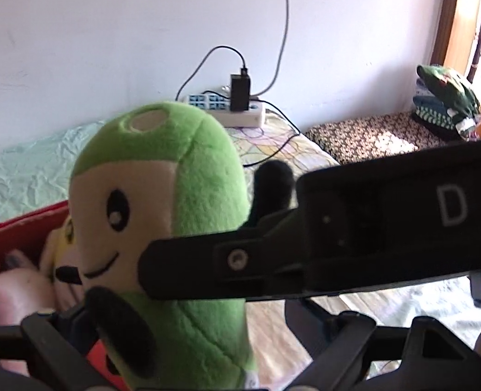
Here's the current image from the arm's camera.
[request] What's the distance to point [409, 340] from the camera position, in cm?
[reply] Approximately 8.1 cm.
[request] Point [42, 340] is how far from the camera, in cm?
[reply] Approximately 7.2 cm.
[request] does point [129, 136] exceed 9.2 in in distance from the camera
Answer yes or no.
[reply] No.
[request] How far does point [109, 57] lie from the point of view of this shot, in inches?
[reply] Approximately 24.2 in.
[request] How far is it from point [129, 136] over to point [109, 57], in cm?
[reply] Approximately 60.8 cm.
